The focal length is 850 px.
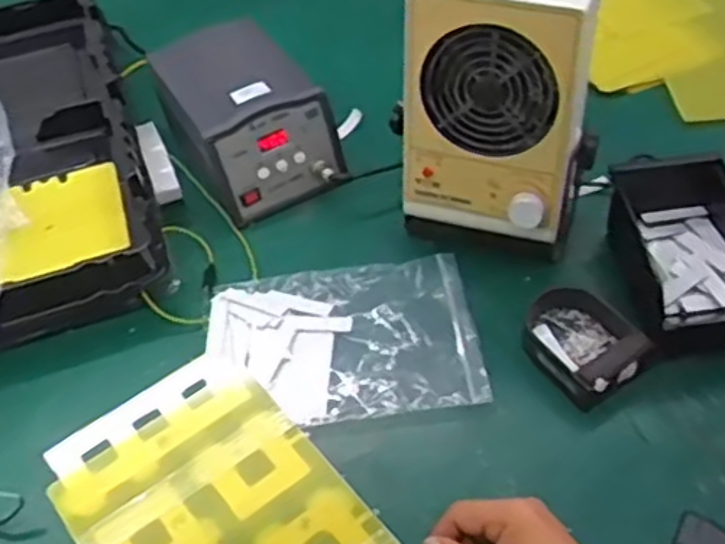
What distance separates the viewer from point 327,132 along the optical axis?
0.83 meters

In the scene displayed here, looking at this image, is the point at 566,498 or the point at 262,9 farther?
the point at 262,9

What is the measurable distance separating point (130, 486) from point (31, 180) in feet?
1.43

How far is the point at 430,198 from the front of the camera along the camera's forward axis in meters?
0.75

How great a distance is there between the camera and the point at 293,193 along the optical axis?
84.4 cm

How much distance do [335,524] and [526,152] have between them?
0.35 meters

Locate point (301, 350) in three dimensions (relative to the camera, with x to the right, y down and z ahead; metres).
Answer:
(-0.052, 0.067, 0.731)

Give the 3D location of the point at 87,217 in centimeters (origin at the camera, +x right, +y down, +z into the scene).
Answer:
(-24.8, -4.9, 78.7)

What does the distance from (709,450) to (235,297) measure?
419 mm

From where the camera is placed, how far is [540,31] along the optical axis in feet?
2.04

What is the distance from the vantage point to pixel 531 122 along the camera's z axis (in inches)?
26.71

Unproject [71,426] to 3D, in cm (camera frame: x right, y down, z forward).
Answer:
(-23.7, 12.6, 71.1)

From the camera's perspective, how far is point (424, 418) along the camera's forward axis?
66.8 cm

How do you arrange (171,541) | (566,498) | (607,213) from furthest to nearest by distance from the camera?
(607,213)
(566,498)
(171,541)

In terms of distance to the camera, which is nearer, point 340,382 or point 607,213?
point 340,382

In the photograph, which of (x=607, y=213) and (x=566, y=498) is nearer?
(x=566, y=498)

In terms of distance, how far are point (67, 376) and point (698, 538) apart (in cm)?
51.3

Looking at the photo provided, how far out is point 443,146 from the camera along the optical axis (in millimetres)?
713

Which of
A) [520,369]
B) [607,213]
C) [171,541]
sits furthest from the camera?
[607,213]

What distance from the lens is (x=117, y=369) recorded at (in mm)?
738

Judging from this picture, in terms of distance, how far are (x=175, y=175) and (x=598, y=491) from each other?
0.52m

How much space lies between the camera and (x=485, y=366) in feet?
2.29

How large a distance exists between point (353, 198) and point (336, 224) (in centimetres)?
3.2
